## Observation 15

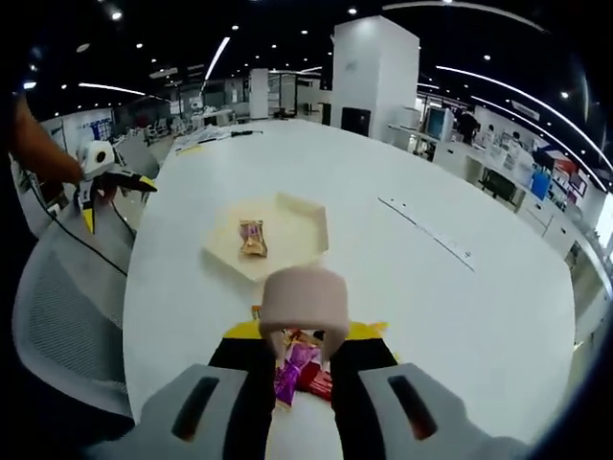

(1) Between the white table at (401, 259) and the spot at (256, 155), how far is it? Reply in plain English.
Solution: Straight-line distance, the spot at (256, 155) to the white table at (401, 259): 66.6 centimeters.
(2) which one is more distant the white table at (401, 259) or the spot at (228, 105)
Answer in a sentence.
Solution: Between the white table at (401, 259) and the spot at (228, 105), the object deeper in the scene is the spot at (228, 105).
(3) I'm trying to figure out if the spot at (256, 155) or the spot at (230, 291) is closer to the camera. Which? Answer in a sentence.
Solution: Looking at the spot at (256, 155) and the spot at (230, 291), the camera sits closer to the spot at (230, 291).
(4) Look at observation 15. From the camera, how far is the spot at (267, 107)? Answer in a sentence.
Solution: The spot at (267, 107) has a depth from the camera of 575.9 centimeters.
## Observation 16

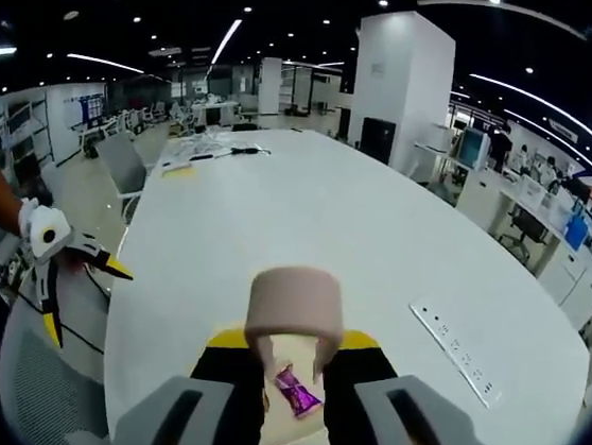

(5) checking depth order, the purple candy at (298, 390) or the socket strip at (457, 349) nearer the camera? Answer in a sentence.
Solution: Looking at the purple candy at (298, 390) and the socket strip at (457, 349), the camera sits closer to the purple candy.
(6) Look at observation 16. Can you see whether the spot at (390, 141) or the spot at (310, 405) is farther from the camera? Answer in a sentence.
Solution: Between the spot at (390, 141) and the spot at (310, 405), the one lying at greater depth is the spot at (390, 141).
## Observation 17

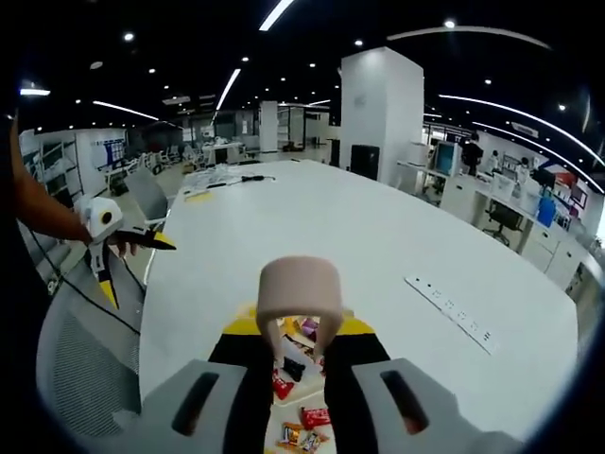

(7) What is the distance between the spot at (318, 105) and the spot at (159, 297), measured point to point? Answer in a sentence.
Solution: The straight-line distance between the spot at (318, 105) and the spot at (159, 297) is 696.8 centimeters.
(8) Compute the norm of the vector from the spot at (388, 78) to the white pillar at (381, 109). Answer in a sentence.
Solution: As the crow flies, the spot at (388, 78) to the white pillar at (381, 109) is 51.3 centimeters.
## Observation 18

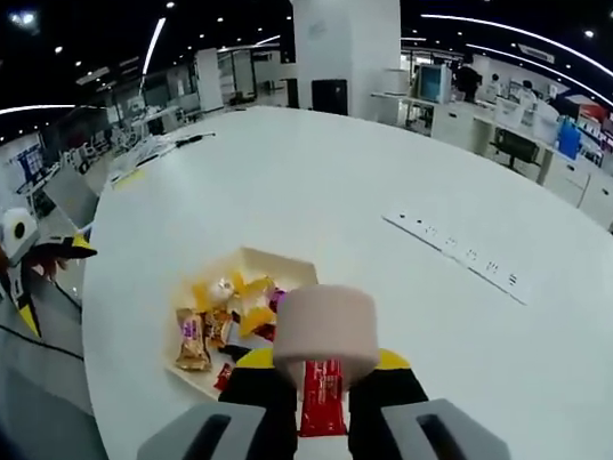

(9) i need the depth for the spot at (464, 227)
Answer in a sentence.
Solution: By my estimate, the spot at (464, 227) is 38.7 centimeters from the camera.
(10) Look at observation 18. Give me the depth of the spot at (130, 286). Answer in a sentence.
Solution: The z-distance from the camera to the spot at (130, 286) is 33.6 centimeters.
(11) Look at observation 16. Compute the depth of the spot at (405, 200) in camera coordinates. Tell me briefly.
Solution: The spot at (405, 200) sits 81.3 centimeters from the camera.
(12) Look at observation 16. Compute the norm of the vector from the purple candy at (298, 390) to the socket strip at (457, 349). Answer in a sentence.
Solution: From the purple candy at (298, 390) to the socket strip at (457, 349) it is 31.4 centimeters.
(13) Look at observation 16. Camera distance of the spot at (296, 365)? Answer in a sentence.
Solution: In camera coordinates, the spot at (296, 365) has a depth of 28.2 centimeters.
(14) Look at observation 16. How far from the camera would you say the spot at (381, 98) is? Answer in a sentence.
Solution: From the lens, the spot at (381, 98) is about 252.7 centimeters away.
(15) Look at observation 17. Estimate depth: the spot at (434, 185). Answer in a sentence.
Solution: The spot at (434, 185) lies at roughly 328.0 centimeters from the camera.
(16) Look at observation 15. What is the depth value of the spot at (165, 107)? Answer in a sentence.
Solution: The distance from the camera to the spot at (165, 107) is 471.5 centimeters.
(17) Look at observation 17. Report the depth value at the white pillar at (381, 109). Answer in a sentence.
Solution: The distance between the lens and the white pillar at (381, 109) is 232.3 centimeters.
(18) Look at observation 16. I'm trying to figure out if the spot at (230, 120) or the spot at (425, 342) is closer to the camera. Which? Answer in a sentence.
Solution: Depth-wise, of the spot at (230, 120) and the spot at (425, 342), the nearer is the spot at (425, 342).
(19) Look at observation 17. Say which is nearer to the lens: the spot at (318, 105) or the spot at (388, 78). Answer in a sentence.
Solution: The nearer to the camera, of the spot at (318, 105) and the spot at (388, 78), is the spot at (388, 78).
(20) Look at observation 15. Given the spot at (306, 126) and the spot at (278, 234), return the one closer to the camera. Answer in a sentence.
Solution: In the comparison between the spot at (306, 126) and the spot at (278, 234), the closer to the camera is the spot at (278, 234).
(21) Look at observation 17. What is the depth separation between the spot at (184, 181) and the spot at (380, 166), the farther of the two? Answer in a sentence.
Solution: Relative to the camera, the spot at (380, 166) is deeper than the spot at (184, 181) by 141.4 centimeters.
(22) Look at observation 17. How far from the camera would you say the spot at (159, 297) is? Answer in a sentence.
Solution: From the lens, the spot at (159, 297) is about 34.7 centimeters away.
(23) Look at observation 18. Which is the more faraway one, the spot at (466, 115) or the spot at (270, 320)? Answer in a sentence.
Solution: Of the spot at (466, 115) and the spot at (270, 320), the more remote from the camera is the spot at (466, 115).
